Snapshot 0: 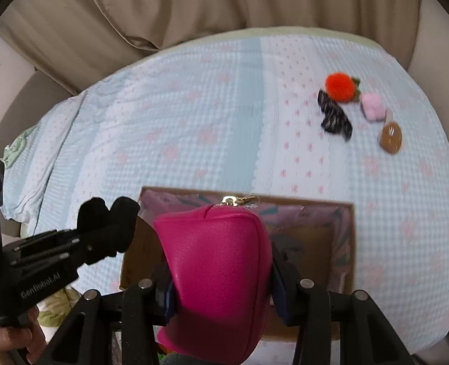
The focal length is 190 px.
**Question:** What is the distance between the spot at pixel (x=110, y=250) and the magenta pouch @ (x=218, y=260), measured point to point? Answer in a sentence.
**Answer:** The distance separating the spot at pixel (x=110, y=250) and the magenta pouch @ (x=218, y=260) is roughly 132 mm.

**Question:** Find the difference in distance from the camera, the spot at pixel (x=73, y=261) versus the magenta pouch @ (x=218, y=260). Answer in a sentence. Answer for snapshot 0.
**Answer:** The range offset of the spot at pixel (x=73, y=261) beyond the magenta pouch @ (x=218, y=260) is 41 mm.

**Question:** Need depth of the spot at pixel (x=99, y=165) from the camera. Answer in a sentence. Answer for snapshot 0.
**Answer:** Measured from the camera, the spot at pixel (x=99, y=165) is 502 mm away.

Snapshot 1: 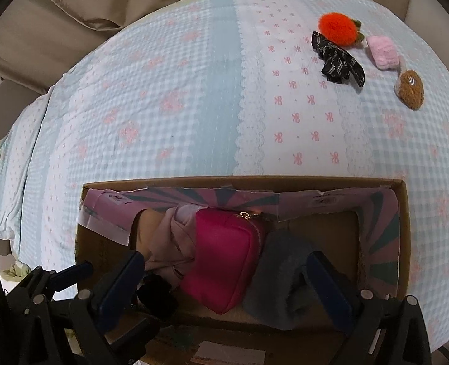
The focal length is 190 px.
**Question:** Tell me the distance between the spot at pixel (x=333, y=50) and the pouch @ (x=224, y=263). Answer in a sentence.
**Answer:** A string stretched from the spot at pixel (x=333, y=50) to the pouch @ (x=224, y=263) would measure 305 mm.

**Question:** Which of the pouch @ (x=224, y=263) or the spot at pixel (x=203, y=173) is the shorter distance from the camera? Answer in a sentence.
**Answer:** Between the pouch @ (x=224, y=263) and the spot at pixel (x=203, y=173), the one closer to the camera is the pouch @ (x=224, y=263).

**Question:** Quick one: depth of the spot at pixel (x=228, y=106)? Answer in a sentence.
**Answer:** The estimated depth of the spot at pixel (x=228, y=106) from the camera is 251 mm.

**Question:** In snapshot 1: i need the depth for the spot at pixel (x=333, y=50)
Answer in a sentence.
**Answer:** Looking through the camera, the spot at pixel (x=333, y=50) is about 194 mm away.

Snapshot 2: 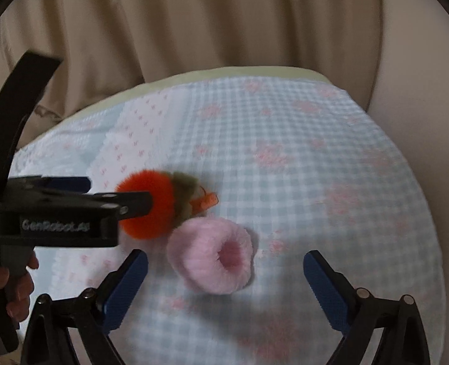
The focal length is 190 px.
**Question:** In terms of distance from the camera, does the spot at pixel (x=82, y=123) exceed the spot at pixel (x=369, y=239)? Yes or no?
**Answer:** Yes.

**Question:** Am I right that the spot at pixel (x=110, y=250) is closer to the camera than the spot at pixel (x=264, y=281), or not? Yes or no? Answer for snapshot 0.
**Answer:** No.

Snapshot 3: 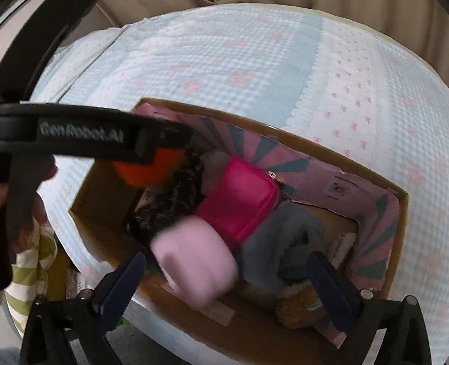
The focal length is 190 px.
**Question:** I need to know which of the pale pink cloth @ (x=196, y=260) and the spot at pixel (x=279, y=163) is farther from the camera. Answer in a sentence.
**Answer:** Measured from the camera, the farther of the pale pink cloth @ (x=196, y=260) and the spot at pixel (x=279, y=163) is the spot at pixel (x=279, y=163).

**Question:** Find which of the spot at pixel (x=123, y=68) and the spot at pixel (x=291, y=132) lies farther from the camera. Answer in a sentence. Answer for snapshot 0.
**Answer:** Comparing the spot at pixel (x=291, y=132) and the spot at pixel (x=123, y=68), the more distant object is the spot at pixel (x=123, y=68).

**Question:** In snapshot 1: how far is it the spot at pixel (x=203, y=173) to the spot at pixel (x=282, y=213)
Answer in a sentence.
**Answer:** The spot at pixel (x=203, y=173) and the spot at pixel (x=282, y=213) are 114 mm apart.

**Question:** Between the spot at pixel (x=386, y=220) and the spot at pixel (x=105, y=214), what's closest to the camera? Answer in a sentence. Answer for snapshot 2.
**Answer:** Between the spot at pixel (x=386, y=220) and the spot at pixel (x=105, y=214), the one more in the foreground is the spot at pixel (x=105, y=214).

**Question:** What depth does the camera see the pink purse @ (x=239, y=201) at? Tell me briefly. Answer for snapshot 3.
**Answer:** The pink purse @ (x=239, y=201) is at a depth of 164 mm.

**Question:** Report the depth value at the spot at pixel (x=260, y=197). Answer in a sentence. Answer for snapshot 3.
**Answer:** Relative to the camera, the spot at pixel (x=260, y=197) sits at a depth of 158 mm.

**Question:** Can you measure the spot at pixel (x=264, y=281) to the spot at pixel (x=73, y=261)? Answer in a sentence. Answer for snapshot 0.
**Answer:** The straight-line distance between the spot at pixel (x=264, y=281) and the spot at pixel (x=73, y=261) is 148 mm.

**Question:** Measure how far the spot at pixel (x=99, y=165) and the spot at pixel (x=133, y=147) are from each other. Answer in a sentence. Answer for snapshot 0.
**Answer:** From the spot at pixel (x=99, y=165) to the spot at pixel (x=133, y=147) it is 150 mm.

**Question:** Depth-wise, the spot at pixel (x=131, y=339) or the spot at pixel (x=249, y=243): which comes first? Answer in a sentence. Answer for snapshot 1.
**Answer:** Measured from the camera, the closer of the spot at pixel (x=131, y=339) and the spot at pixel (x=249, y=243) is the spot at pixel (x=131, y=339).

